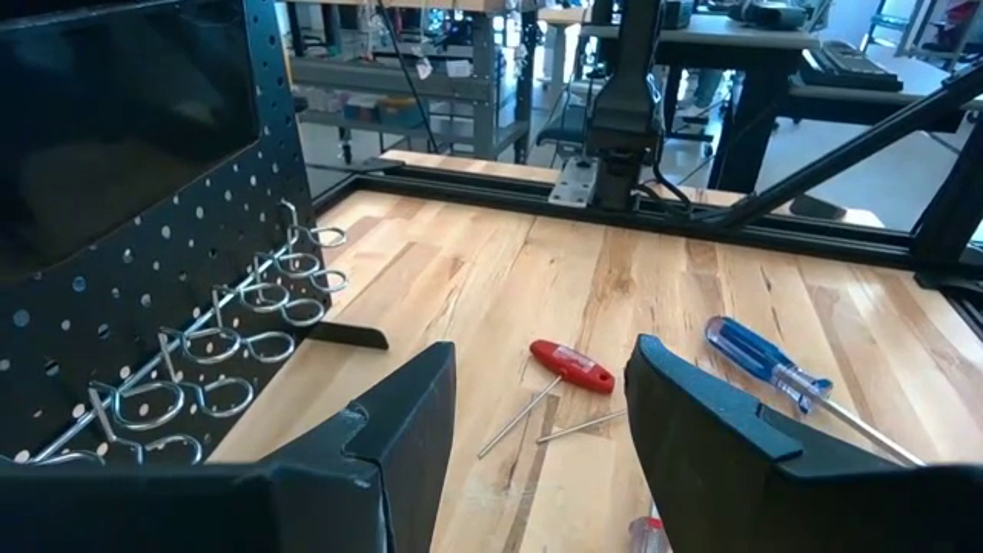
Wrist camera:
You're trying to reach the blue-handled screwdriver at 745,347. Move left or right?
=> right
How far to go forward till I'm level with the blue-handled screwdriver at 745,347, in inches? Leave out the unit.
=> 10.8
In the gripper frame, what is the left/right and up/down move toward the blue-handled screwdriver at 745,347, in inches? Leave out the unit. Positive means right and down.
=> [7.8, 5.4]
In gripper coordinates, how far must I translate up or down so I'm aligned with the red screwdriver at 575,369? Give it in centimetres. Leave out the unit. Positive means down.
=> 14.5
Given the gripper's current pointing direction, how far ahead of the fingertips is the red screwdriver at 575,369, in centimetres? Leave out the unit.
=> 25.1
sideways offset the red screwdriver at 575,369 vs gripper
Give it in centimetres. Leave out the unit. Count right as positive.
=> 5.2
